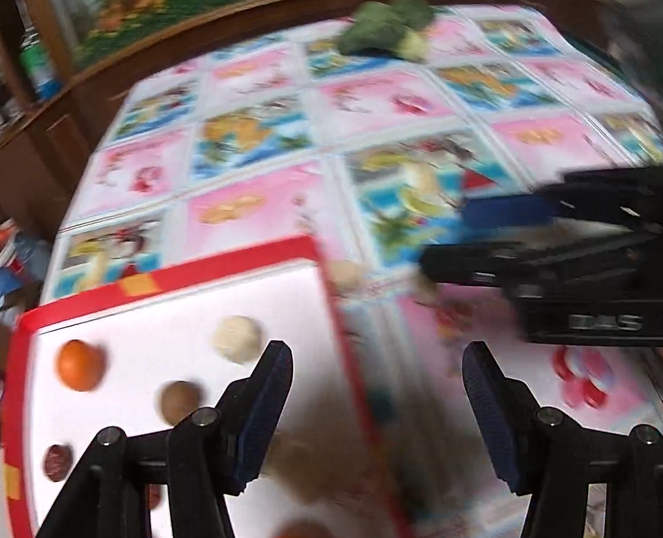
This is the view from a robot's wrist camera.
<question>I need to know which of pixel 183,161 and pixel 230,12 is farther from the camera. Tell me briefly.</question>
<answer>Pixel 230,12 is more distant.</answer>
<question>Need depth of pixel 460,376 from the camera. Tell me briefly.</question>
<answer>The camera is 176 millimeters from pixel 460,376.</answer>
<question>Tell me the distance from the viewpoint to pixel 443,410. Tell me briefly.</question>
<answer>Approximately 167 millimeters.</answer>
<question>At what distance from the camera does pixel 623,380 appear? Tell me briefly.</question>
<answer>Close to 147 millimeters.</answer>
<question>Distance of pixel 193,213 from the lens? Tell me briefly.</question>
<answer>Pixel 193,213 sits about 287 millimeters away.</answer>
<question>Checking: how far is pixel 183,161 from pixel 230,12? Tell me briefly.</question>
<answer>~975 millimeters</answer>
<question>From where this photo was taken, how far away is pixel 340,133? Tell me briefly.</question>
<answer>Somewhere near 316 millimeters.</answer>
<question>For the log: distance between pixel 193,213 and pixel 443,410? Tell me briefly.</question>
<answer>~246 millimeters</answer>
